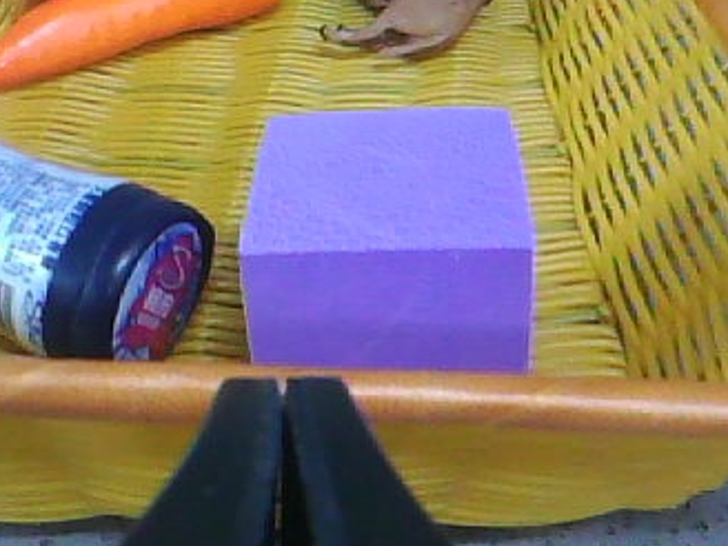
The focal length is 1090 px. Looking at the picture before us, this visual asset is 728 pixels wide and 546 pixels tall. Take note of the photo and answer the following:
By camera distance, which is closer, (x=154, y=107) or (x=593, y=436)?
(x=593, y=436)

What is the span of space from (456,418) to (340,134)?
99 millimetres

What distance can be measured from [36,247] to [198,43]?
0.617ft

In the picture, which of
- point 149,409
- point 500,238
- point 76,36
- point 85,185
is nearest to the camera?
point 149,409

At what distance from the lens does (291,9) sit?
442 mm

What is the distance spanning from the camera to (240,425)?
10.1cm

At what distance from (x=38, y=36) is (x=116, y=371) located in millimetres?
235

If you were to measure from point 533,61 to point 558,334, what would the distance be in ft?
0.49

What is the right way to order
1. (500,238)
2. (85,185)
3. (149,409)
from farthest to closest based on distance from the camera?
(85,185) → (500,238) → (149,409)

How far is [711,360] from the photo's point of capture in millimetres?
254

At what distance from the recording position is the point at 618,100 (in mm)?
348

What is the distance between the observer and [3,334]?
0.26m

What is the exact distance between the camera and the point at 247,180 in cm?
35.2

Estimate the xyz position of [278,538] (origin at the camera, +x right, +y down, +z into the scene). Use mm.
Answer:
(-7, 22, 95)

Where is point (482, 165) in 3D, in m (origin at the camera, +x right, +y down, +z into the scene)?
(0.027, -0.025, 0.250)

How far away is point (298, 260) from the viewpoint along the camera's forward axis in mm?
227

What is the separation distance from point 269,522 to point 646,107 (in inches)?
10.63

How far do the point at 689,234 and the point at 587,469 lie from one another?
94 mm

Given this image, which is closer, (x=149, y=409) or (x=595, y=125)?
(x=149, y=409)

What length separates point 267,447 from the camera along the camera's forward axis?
0.316 ft

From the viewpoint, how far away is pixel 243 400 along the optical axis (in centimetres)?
10.7

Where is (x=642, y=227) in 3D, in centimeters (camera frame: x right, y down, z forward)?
(7.5, -1.3, 30.4)

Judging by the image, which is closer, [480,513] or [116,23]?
[480,513]
